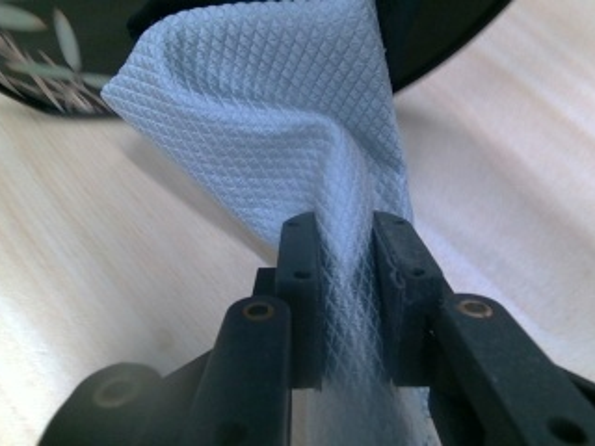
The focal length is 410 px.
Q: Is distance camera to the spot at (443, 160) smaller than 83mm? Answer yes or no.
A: No.
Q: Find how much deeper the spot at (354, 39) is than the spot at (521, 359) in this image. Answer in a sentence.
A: From the camera, the spot at (354, 39) is more distant than the spot at (521, 359) by 39mm.
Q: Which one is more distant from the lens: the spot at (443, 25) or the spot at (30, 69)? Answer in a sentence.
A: Looking at the spot at (443, 25) and the spot at (30, 69), the one further back is the spot at (30, 69).
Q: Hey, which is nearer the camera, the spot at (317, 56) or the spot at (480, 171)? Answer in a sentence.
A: Looking at the spot at (317, 56) and the spot at (480, 171), what sits nearer the lens is the spot at (317, 56).
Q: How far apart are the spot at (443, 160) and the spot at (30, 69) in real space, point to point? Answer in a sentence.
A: The distance from the spot at (443, 160) to the spot at (30, 69) is 129mm.
